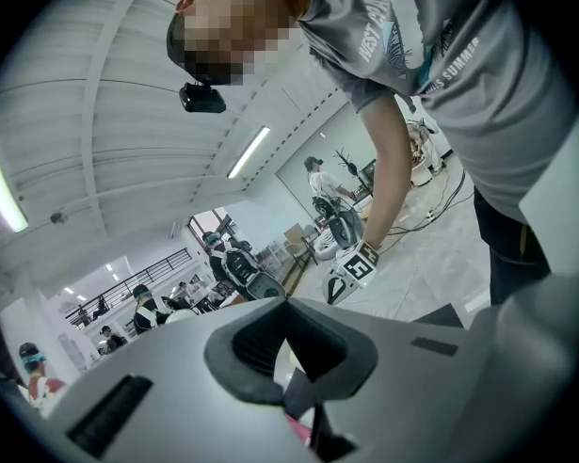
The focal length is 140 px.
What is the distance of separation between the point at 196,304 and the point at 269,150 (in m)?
4.979

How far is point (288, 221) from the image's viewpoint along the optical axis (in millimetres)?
4390

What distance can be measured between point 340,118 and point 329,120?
27.4 cm

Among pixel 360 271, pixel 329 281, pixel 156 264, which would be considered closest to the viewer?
pixel 360 271

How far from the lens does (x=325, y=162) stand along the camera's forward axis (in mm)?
3508

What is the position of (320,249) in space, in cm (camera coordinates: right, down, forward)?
(74.3, 43.9, 333.6)

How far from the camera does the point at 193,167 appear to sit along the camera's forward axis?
1.966m

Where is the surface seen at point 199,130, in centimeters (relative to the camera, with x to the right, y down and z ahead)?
(-119.0, -135.0, 145.1)

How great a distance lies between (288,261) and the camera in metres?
4.208

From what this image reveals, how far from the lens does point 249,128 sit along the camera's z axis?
82.05 inches

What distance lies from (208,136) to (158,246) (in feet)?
23.507

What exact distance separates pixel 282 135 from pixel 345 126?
1588 millimetres

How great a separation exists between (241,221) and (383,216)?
5.078 metres

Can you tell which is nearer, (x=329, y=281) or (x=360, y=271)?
(x=360, y=271)

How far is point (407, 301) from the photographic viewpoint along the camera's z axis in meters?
0.952

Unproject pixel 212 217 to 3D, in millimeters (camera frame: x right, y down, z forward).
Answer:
(-3396, -607, 5769)

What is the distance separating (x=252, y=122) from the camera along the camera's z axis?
2.021m

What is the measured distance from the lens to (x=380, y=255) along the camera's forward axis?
1.800 m

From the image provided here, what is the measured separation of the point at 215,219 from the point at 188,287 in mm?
2982

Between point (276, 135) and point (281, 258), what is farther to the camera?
point (281, 258)

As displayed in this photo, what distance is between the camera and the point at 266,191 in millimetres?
4261

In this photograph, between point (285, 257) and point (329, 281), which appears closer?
point (329, 281)

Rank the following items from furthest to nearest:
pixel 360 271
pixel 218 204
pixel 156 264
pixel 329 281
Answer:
pixel 156 264 → pixel 218 204 → pixel 329 281 → pixel 360 271
